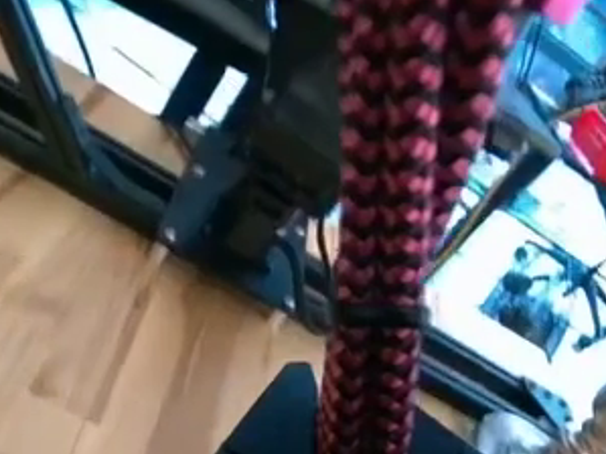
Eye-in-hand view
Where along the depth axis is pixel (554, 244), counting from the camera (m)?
3.218 metres
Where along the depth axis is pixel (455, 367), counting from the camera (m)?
0.606 metres
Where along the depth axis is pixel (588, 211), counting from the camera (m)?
3.257 metres
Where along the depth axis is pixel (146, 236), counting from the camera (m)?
0.510 metres
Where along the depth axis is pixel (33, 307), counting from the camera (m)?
0.396 metres
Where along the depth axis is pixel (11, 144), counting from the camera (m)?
0.483 metres
